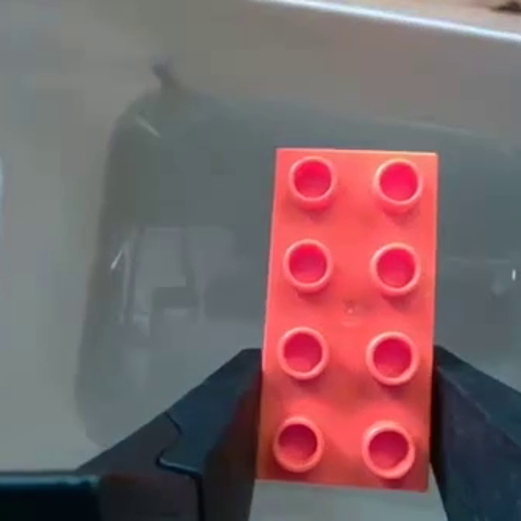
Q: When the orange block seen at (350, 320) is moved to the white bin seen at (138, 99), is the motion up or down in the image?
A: up
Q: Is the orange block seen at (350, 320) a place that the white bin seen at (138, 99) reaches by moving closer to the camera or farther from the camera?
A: closer
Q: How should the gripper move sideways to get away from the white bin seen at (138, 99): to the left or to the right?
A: right
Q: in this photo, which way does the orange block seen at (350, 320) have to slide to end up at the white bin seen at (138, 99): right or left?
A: left
